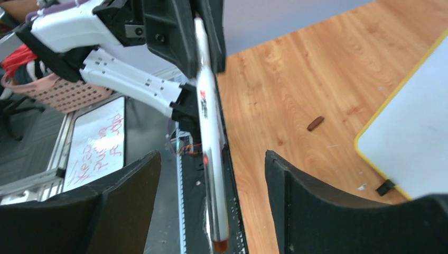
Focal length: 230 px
In a straight line, how far is the blank board at <402, 139> from the fingertips? Answer in a sentence.
=> Measured from the fingertips, the blank board at <402, 139> is 34.7 centimeters away.
